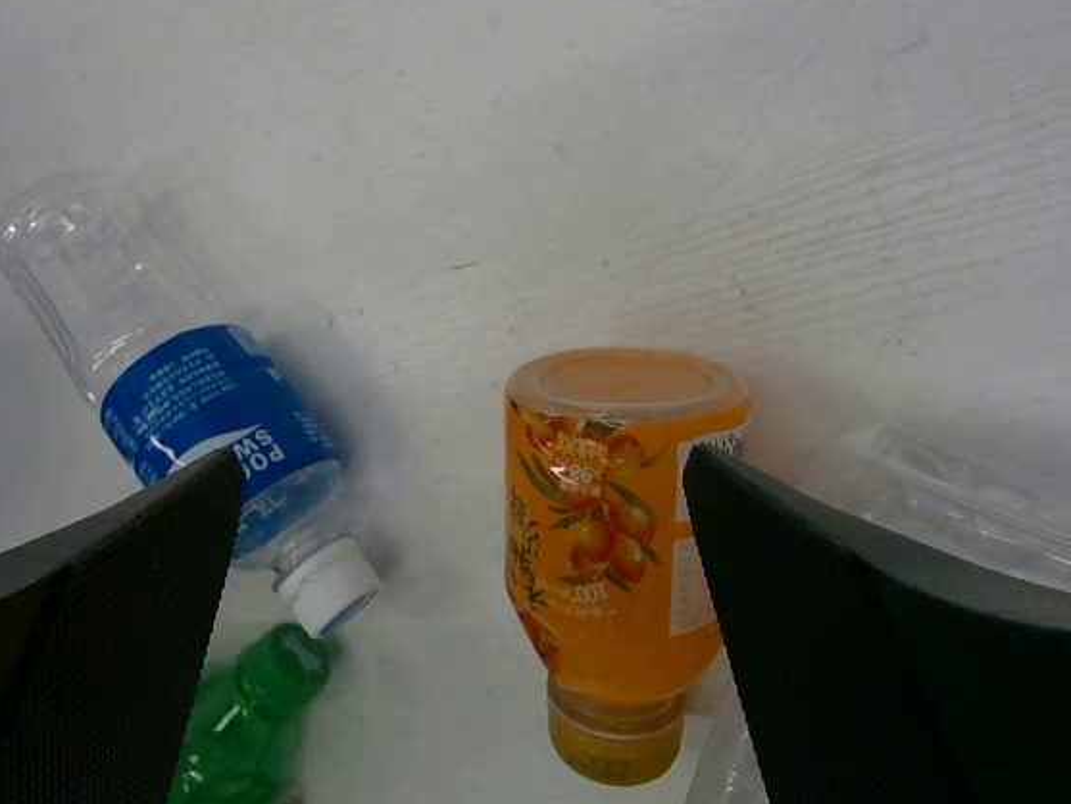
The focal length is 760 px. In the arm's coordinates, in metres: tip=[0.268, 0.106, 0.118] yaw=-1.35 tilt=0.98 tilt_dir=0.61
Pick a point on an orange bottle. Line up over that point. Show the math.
Orange bottle: pixel (606, 587)
Going straight down, the gripper lands at: (542, 433)
Error right in the image ~ 0.014 m
Error up in the image ~ -0.037 m
Image right, in the arm's axes = (cos(yaw), sin(yaw)) = (cos(-1.35), sin(-1.35)) = (0.219, -0.976)
Image up, in the arm's axes = (-sin(yaw), cos(yaw)) = (0.976, 0.219)
Move = error right * image right + error up * image up = 0.014 * (0.219, -0.976) + (-0.037) * (0.976, 0.219) = (-0.033, -0.022) m
Target = tip + move = (0.268, 0.106) + (-0.033, -0.022) = (0.235, 0.084) m
Distance to move = sqrt((-0.033)**2 + (-0.022)**2) = 0.040 m
Lined up before moving (within 0.02 m)? 0.040 >= 0.02, so no
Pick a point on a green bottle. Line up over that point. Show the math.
Green bottle: pixel (239, 745)
Going straight down, the gripper lands at: (542, 433)
Error right in the image ~ -0.150 m
Error up in the image ~ -0.134 m
Image right, in the arm's axes = (cos(yaw), sin(yaw)) = (cos(-1.35), sin(-1.35)) = (0.219, -0.976)
Image up, in the arm's axes = (-sin(yaw), cos(yaw)) = (0.976, 0.219)
Move = error right * image right + error up * image up = -0.150 * (0.219, -0.976) + (-0.134) * (0.976, 0.219) = (-0.164, 0.117) m
Target = tip + move = (0.268, 0.106) + (-0.164, 0.117) = (0.104, 0.223) m
Distance to move = sqrt((-0.164)**2 + 0.117**2) = 0.201 m
Lined up before moving (within 0.02 m)? 0.201 >= 0.02, so no
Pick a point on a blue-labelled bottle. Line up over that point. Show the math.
Blue-labelled bottle: pixel (179, 383)
Going straight down, the gripper lands at: (542, 433)
Error right in the image ~ -0.144 m
Error up in the image ~ 0.009 m
Image right, in the arm's axes = (cos(yaw), sin(yaw)) = (cos(-1.35), sin(-1.35)) = (0.219, -0.976)
Image up, in the arm's axes = (-sin(yaw), cos(yaw)) = (0.976, 0.219)
Move = error right * image right + error up * image up = -0.144 * (0.219, -0.976) + 0.009 * (0.976, 0.219) = (-0.023, 0.143) m
Target = tip + move = (0.268, 0.106) + (-0.023, 0.143) = (0.245, 0.249) m
Distance to move = sqrt((-0.023)**2 + 0.143**2) = 0.145 m
Lined up before moving (within 0.02 m)? 0.145 >= 0.02, so no
